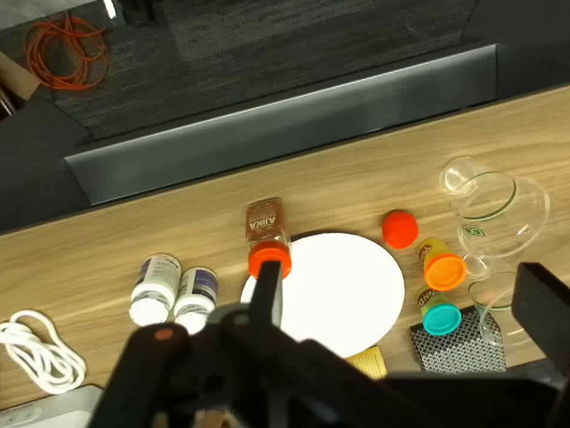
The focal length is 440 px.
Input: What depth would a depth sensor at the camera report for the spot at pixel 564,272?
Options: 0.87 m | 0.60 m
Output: 0.60 m
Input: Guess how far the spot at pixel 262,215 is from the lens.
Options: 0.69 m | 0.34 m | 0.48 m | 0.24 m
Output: 0.48 m
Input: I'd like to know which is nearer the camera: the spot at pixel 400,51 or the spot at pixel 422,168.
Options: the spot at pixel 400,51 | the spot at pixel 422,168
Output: the spot at pixel 422,168
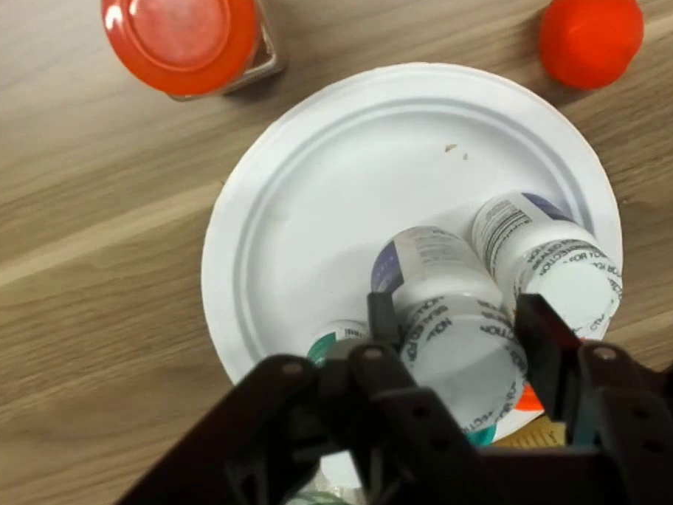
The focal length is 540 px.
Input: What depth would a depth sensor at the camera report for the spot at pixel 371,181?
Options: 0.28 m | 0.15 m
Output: 0.28 m
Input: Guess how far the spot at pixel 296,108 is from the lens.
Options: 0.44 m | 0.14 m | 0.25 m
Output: 0.25 m
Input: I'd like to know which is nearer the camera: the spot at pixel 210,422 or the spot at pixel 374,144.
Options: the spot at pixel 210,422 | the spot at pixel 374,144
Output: the spot at pixel 210,422
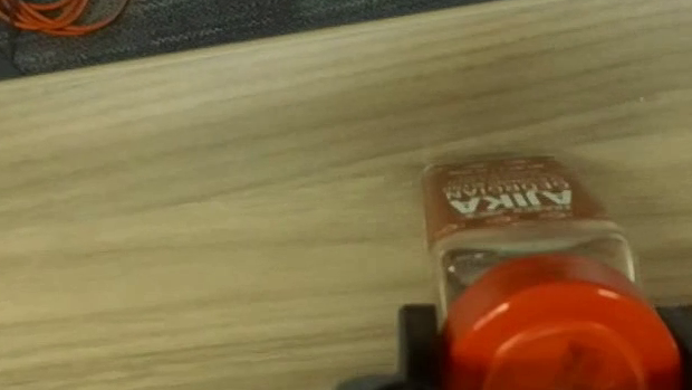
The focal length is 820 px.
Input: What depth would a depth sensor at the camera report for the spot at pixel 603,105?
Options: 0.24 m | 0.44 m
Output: 0.24 m
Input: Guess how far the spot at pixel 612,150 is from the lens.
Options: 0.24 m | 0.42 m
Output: 0.24 m
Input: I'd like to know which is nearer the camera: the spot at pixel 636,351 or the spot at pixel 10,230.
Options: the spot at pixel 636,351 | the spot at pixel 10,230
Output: the spot at pixel 636,351
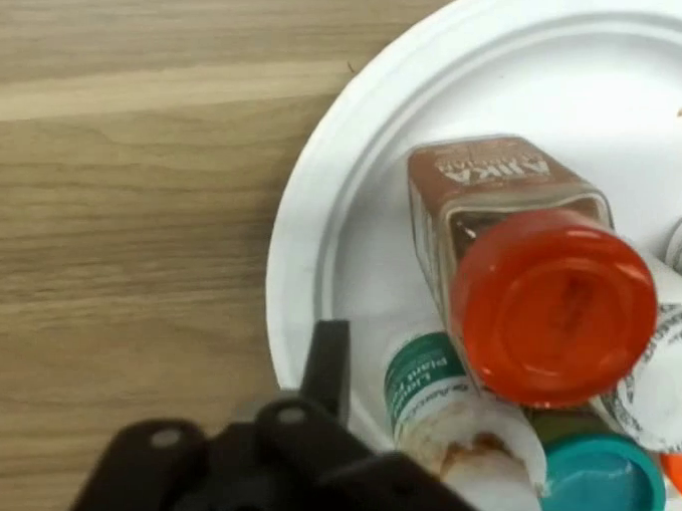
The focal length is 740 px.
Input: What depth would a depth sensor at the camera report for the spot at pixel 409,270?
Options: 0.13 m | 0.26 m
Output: 0.26 m
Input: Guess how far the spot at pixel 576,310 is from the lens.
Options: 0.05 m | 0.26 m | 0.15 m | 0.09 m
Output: 0.15 m
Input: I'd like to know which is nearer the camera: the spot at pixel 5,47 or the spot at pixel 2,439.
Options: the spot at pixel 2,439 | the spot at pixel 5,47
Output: the spot at pixel 5,47
